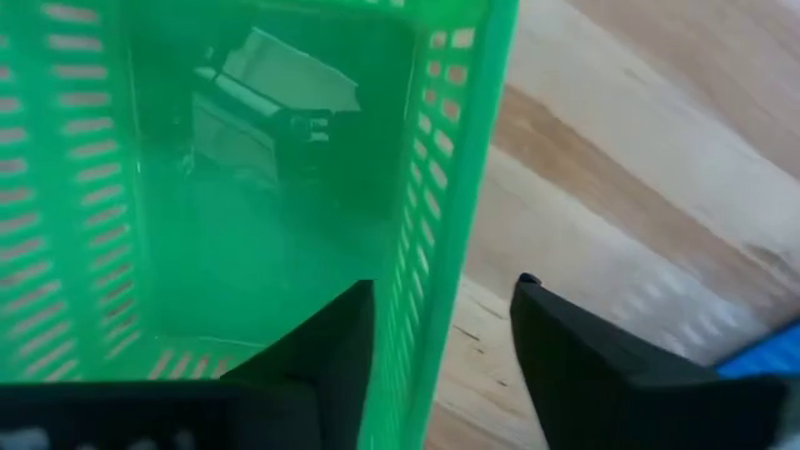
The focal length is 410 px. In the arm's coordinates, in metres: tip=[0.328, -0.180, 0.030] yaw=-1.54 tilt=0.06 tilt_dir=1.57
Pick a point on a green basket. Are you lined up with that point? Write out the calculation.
Green basket: at (245, 138)
Where the gripper would land: (446, 240)
Gap right in the picture: about -0.067 m
Gap up in the picture: about 0.037 m
Picture right, in the arm's axes = (cos(yaw), sin(yaw)) = (cos(-1.54), sin(-1.54)) = (0.031, -1.000)
Picture up, in the arm's axes = (-sin(yaw), cos(yaw)) = (1.000, 0.031)
Move = gap right * picture right + gap up * picture up = -0.067 * (0.031, -1.000) + 0.037 * (1.000, 0.031) = (0.035, 0.068) m
Goal = tip + move = (0.328, -0.180) + (0.035, 0.068) = (0.363, -0.112) m
Length of the move = sqrt(0.035^2 + 0.068^2) = 0.076 m
Lined up (within 0.02 m)? 0.076 >= 0.02, so no
